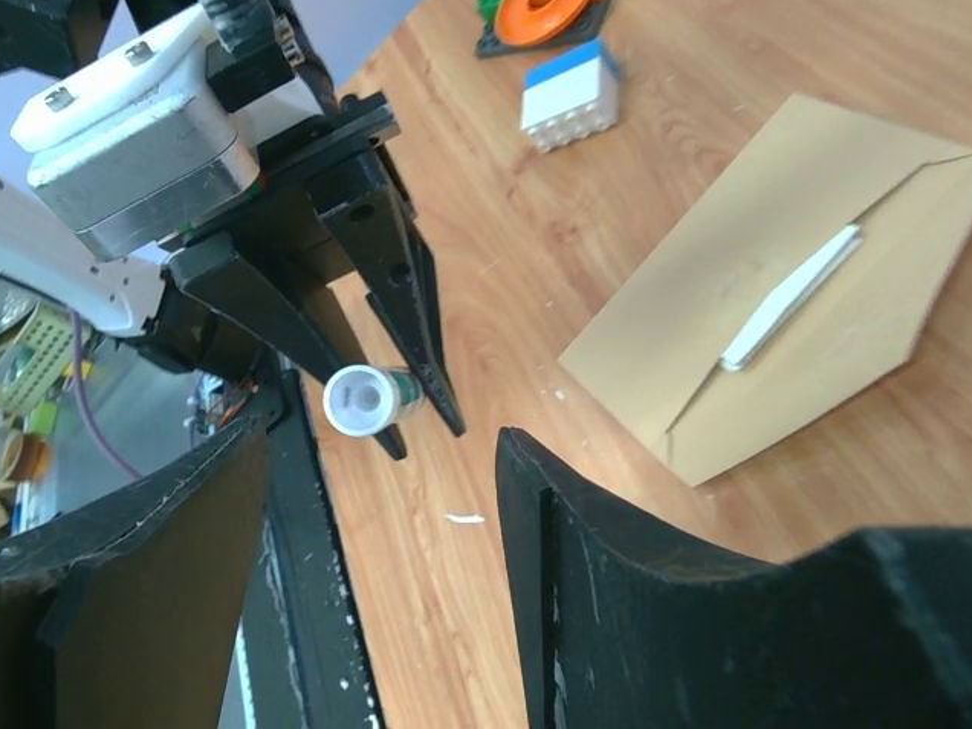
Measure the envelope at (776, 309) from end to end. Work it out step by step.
True size ≈ 21.9 cm
Edge pixels: (652, 450), (929, 136)
Size in the image = √((929 − 652)² + (450 − 136)²) = 419 px
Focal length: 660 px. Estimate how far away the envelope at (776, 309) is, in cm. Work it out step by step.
Depth = focal length × true size ÷ size in the image = 660 × 21.9 ÷ 419 = 34.5 cm
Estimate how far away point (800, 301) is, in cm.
35.2
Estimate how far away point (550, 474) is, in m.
0.11
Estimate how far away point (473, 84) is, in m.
0.61
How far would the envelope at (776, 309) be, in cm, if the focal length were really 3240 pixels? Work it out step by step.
Depth = focal length × true size ÷ size in the image = 3240 × 21.9 ÷ 419 = 169.3 cm
